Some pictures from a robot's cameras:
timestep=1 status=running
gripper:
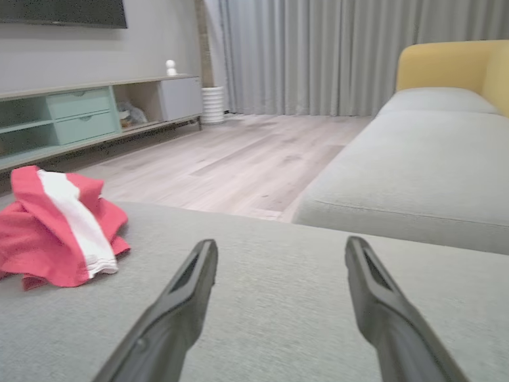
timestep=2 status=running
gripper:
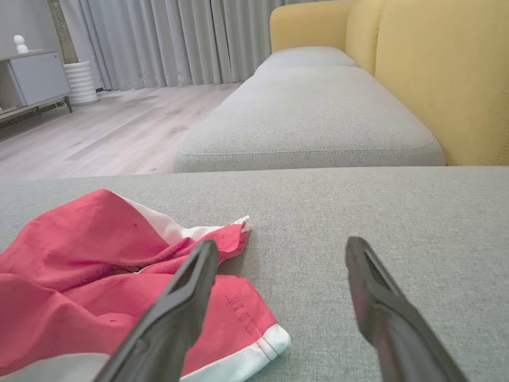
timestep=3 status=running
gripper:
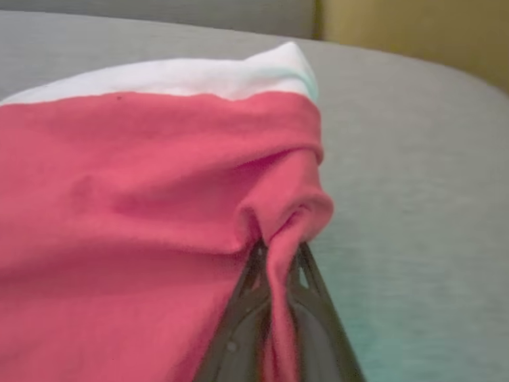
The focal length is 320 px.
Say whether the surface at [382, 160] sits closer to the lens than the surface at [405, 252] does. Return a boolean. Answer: false
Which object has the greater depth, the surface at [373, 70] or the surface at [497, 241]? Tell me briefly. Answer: The surface at [373, 70].
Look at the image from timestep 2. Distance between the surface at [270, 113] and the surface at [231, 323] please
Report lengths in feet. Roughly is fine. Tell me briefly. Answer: 2 ft
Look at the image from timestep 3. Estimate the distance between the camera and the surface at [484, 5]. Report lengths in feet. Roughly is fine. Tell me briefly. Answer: Depth: 1 ft.
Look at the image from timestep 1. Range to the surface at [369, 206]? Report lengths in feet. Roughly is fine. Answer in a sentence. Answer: The depth is 2 ft.
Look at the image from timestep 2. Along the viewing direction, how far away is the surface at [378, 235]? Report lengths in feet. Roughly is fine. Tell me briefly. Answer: Roughly 1 ft.
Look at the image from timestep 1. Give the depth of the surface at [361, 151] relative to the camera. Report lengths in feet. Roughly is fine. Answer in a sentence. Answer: The camera is 3 ft from the surface at [361, 151].
